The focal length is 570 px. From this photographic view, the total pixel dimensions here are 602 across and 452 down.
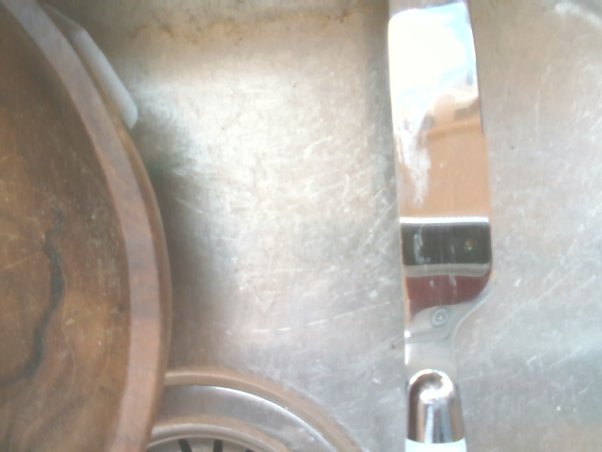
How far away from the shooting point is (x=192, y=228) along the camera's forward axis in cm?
18.1

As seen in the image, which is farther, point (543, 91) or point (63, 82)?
point (543, 91)

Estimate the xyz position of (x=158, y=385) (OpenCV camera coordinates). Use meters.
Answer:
(-0.032, 0.037, 0.128)

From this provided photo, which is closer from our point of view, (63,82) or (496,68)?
(63,82)

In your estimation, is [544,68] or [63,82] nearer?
[63,82]

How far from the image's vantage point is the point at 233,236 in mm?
181

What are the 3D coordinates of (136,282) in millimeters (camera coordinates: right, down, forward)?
(-36, 13, 125)

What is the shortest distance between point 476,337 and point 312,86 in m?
0.093

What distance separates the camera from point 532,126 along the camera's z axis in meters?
0.178

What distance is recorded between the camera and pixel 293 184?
0.593 feet

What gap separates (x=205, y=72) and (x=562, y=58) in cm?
11.1

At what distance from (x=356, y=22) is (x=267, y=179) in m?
0.056

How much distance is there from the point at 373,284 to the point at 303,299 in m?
0.023

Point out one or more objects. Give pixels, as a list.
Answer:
- drain strainer [230,418]

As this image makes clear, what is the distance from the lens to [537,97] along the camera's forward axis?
178 mm

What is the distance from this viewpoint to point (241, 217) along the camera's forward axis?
0.594ft

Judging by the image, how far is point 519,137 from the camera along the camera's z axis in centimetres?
17.8

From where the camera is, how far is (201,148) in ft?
0.591
